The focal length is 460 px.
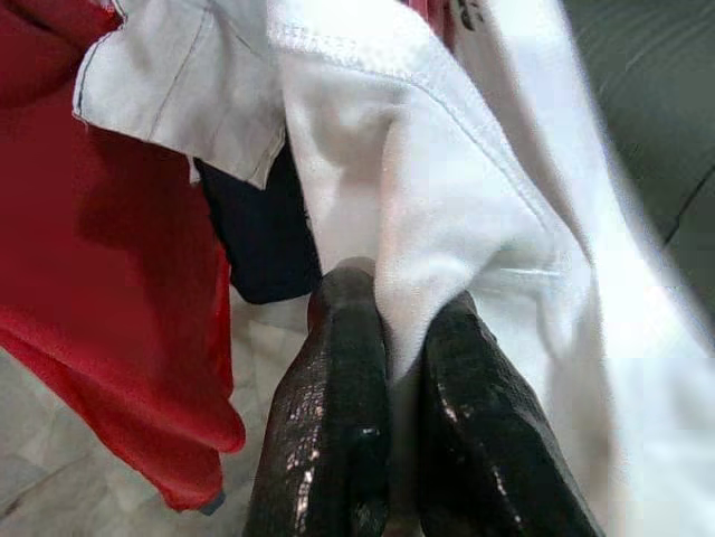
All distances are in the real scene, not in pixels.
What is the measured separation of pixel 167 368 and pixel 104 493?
24.71 inches

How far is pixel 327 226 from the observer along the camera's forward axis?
0.11m

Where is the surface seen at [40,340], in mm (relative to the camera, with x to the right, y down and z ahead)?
(-189, 43, 266)

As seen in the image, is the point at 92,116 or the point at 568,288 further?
the point at 92,116

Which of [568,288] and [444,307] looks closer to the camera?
[444,307]

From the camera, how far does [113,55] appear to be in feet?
0.62

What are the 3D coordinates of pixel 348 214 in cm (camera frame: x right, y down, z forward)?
(-0.3, -1.2, 10.2)

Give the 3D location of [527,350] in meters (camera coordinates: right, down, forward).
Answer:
(0.041, 0.020, 0.109)

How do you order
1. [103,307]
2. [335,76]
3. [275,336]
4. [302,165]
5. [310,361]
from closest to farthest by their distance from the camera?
1. [310,361]
2. [335,76]
3. [302,165]
4. [103,307]
5. [275,336]

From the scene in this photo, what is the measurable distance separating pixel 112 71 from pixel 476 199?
0.18 metres

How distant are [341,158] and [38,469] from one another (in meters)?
1.05

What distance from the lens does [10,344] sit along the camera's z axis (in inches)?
10.04

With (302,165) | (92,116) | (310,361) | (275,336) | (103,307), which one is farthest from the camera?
(275,336)

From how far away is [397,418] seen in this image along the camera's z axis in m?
0.07

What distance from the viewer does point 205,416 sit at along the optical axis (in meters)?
0.38

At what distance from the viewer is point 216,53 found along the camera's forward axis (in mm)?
222

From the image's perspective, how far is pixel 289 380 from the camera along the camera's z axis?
0.06m

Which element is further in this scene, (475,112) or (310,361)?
(475,112)

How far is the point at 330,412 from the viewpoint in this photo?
0.06 metres

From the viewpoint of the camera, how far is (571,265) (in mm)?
105

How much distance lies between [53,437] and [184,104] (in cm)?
94.4

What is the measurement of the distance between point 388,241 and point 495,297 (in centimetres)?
4.0
